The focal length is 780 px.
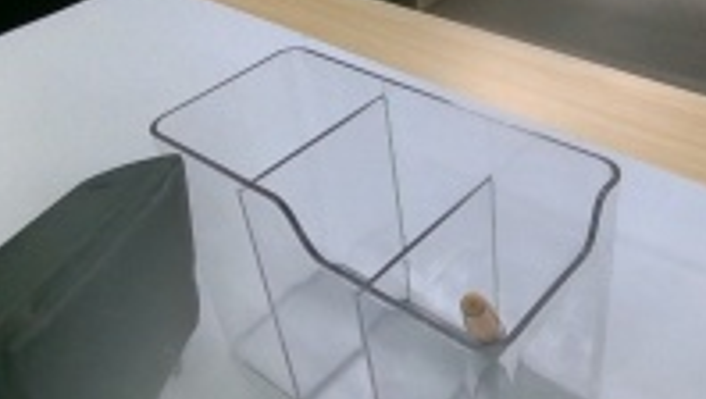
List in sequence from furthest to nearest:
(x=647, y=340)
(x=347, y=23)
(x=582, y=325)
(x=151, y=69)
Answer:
(x=347, y=23), (x=151, y=69), (x=647, y=340), (x=582, y=325)

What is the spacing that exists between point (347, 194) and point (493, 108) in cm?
17.6

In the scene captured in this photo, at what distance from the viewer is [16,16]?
1.199 metres

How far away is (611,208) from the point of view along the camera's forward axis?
189mm

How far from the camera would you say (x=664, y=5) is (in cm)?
182.4

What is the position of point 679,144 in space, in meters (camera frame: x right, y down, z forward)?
(0.170, -0.028, 0.384)

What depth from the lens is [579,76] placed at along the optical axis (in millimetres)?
449

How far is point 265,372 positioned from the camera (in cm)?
27.6

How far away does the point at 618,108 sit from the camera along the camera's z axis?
0.417 metres

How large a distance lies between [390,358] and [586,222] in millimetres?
63

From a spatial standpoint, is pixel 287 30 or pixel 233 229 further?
pixel 287 30

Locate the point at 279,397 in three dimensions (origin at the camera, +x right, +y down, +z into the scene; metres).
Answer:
(-0.024, 0.067, 0.276)

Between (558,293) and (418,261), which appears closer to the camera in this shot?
(558,293)

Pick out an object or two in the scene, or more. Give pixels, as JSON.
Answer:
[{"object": "organizer", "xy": [397, 251]}]

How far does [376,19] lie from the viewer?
21.48 inches

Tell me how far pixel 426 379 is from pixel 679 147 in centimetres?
24.9

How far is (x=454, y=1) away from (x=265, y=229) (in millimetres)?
1897

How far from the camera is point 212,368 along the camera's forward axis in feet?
0.954
